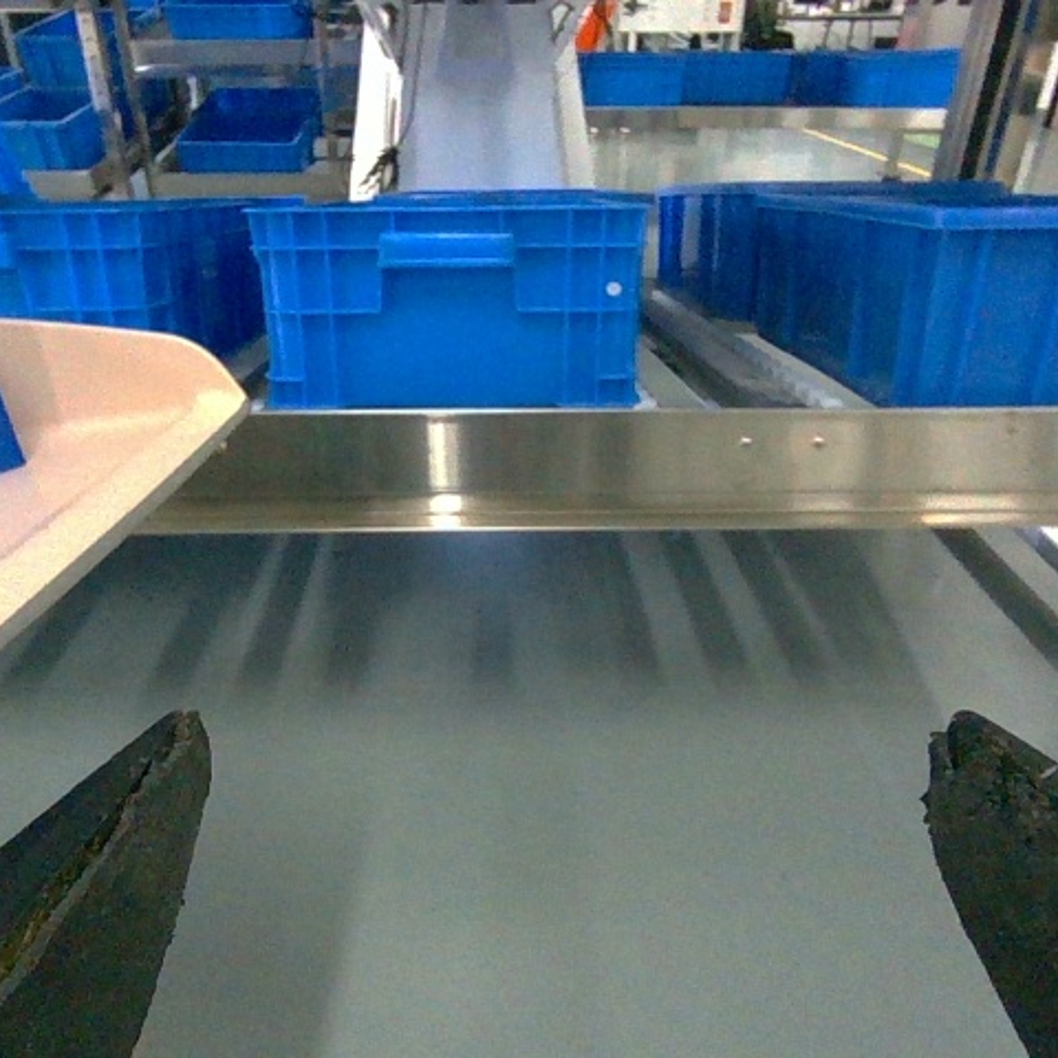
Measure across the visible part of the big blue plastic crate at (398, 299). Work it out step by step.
True size: about 29.0 cm
Opposite edges: (265, 299), (638, 299)
Apparent size = 638 - 265 = 373 px
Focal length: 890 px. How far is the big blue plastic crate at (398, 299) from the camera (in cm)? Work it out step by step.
Depth = focal length * true size / apparent size = 890 * 29.0 / 373 = 69.2 cm
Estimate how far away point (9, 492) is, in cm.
32.3
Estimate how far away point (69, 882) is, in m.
0.07
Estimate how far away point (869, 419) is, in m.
0.70
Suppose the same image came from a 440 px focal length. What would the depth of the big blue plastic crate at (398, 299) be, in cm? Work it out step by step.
Depth = focal length * true size / apparent size = 440 * 29.0 / 373 = 34.2 cm
